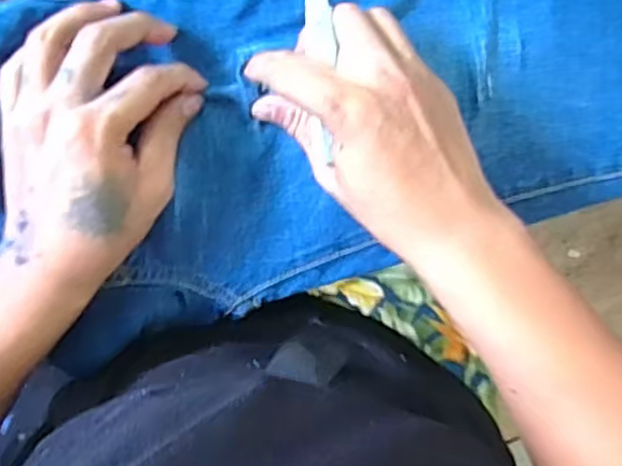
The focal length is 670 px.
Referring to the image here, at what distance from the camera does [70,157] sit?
1.057 ft

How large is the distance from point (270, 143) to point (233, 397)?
0.16 meters

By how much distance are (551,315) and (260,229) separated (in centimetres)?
16.9

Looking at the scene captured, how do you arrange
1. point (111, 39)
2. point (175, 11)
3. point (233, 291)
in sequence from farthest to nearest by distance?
point (233, 291) > point (175, 11) > point (111, 39)

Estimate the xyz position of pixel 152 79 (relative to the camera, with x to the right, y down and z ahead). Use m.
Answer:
(-0.083, -0.081, 0.342)

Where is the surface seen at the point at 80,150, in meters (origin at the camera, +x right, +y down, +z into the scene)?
(-0.113, -0.041, 0.321)

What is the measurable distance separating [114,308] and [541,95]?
29.3 centimetres

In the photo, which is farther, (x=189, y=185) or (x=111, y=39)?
(x=189, y=185)

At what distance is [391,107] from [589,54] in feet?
0.54

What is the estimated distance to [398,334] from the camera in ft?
1.74

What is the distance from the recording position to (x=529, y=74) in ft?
1.36

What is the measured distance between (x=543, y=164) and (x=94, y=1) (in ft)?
0.95

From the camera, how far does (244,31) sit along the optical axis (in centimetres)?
38.7

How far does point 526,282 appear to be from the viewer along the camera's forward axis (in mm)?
346

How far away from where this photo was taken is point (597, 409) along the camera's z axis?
33.7 centimetres

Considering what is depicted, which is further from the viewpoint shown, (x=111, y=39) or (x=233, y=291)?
(x=233, y=291)

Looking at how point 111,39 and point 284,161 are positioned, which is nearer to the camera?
point 111,39

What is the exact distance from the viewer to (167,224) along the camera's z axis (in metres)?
0.41

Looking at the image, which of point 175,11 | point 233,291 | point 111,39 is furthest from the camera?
point 233,291

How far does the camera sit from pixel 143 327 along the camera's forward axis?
0.42 metres

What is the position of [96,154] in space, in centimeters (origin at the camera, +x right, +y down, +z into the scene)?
(-10.5, -3.9, 32.4)

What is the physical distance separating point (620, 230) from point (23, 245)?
1.35m

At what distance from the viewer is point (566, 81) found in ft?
1.37
